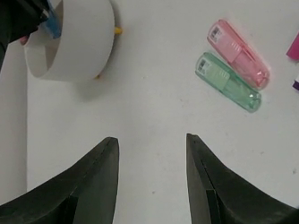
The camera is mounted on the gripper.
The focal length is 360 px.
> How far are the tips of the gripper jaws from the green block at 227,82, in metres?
0.210
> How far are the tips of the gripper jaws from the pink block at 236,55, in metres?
0.210
